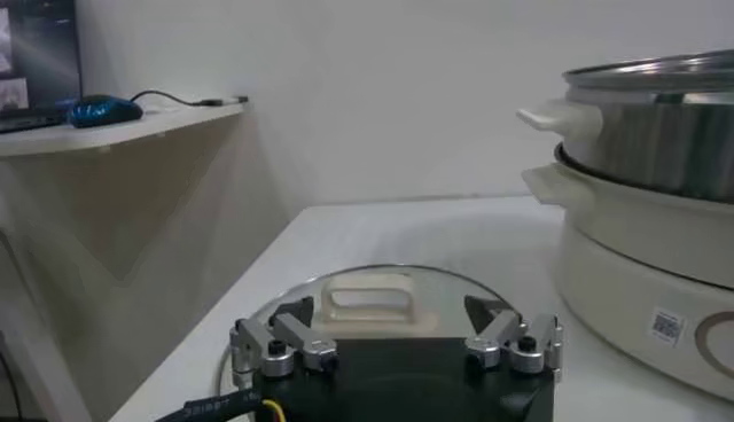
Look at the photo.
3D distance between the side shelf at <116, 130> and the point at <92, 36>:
430 mm
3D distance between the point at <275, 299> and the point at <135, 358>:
783 mm
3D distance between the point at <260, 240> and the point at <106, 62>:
459 mm
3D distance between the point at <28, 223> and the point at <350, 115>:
823 mm
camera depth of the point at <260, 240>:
800 mm
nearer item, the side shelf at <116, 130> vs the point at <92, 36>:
the side shelf at <116, 130>
